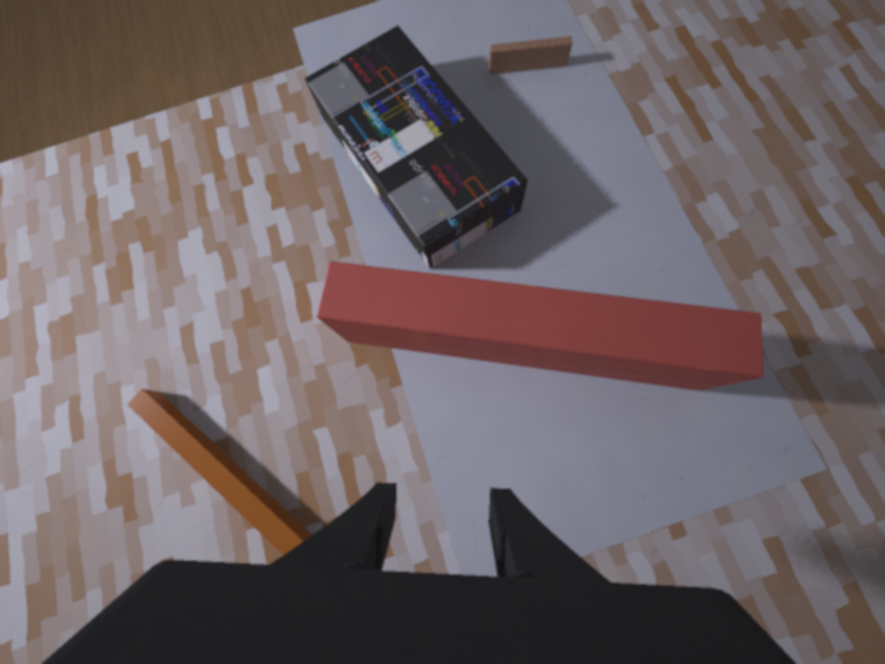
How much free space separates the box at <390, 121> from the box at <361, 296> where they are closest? 24 mm.
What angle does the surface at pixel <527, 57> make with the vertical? 0 degrees.
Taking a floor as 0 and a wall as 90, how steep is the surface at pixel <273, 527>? 0 degrees.
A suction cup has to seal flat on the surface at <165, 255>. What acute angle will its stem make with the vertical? 0 degrees.
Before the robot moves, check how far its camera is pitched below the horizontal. 75 degrees.
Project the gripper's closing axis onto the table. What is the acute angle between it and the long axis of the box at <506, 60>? 6 degrees.
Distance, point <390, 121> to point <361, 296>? 124 mm.
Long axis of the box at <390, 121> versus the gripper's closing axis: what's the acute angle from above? 54 degrees.
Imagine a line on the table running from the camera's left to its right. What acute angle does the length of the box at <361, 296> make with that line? 9 degrees.
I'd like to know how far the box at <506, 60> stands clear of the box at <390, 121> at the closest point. 47 mm.
